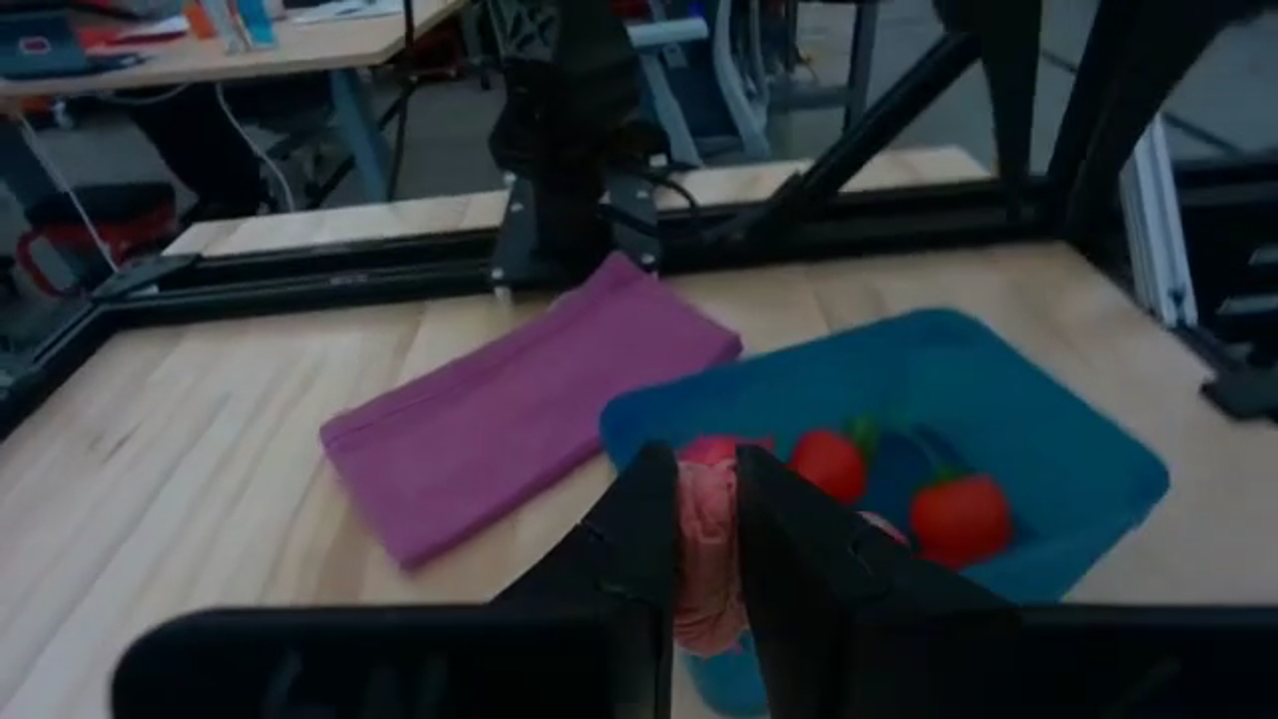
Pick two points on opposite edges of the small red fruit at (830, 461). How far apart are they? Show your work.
True span: about 3.5 cm
Edges: (799, 439), (866, 487)
Span in the image = sqrt((866 - 799)^2 + (487 - 439)^2) = 82 px
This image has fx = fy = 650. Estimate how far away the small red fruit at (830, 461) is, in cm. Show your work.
Distance = focal length * true span / span in the image = 650 * 3.5 / 82 = 27.7 cm
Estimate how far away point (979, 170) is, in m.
0.556
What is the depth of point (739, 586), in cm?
9.7
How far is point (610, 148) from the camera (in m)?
0.455
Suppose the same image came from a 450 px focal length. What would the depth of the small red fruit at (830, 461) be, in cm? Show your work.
Distance = focal length * true span / span in the image = 450 * 3.5 / 82 = 19.2 cm
